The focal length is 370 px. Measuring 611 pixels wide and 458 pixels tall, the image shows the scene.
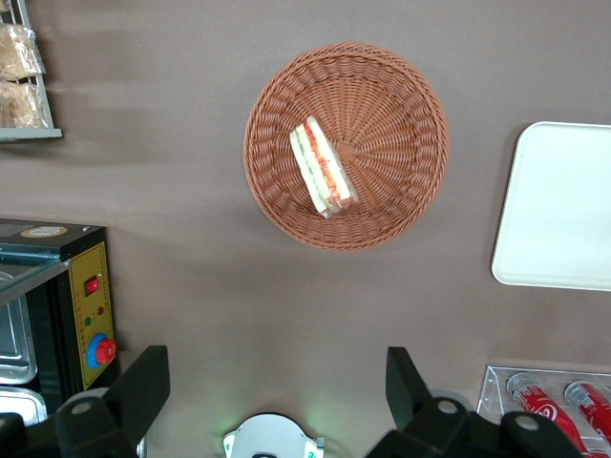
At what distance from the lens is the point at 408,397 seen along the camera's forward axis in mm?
115

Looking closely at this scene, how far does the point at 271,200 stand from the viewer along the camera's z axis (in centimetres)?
57.0

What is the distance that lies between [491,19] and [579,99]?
180 mm

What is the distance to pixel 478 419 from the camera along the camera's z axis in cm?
10.6

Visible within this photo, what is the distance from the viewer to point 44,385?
0.577 metres

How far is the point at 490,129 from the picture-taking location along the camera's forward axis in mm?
564

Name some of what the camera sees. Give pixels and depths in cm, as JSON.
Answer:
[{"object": "basket", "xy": [401, 114], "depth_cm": 55.2}, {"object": "sandwich", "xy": [322, 169], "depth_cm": 49.9}]

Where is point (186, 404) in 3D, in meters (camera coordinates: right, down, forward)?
(-0.242, 0.339, 0.733)

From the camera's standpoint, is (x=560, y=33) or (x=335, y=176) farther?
(x=560, y=33)

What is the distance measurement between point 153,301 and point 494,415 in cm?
67.6

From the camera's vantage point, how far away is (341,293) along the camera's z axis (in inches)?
25.67

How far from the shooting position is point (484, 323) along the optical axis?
0.656m

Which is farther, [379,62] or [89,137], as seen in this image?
[89,137]

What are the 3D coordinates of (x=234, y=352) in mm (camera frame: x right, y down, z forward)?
(-139, 223, 695)

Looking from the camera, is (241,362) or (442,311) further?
(241,362)

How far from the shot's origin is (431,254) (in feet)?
2.050

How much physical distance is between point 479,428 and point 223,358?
25.93 inches

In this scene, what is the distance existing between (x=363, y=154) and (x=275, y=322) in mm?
334
